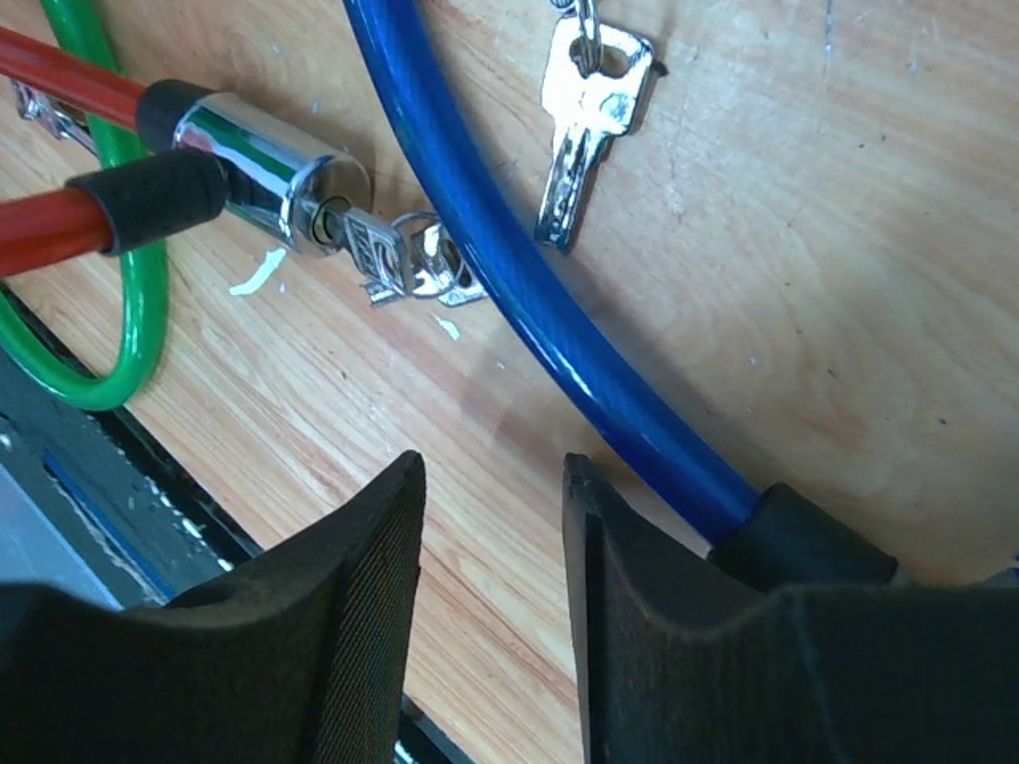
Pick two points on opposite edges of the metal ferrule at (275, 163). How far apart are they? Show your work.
Real size ≈ 2.2 cm
Endpoints: (242, 215), (297, 129)
Size in pixels = √((297 - 242)² + (215 - 129)²) = 102 px
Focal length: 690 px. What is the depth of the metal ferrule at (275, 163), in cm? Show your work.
Depth = focal length × real size / size in pixels = 690 × 2.2 / 102 = 14.9 cm
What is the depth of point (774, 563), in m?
0.113
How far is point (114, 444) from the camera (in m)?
0.304
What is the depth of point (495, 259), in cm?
12.8
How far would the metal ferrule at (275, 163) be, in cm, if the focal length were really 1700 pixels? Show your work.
Depth = focal length × real size / size in pixels = 1700 × 2.2 / 102 = 36.7 cm
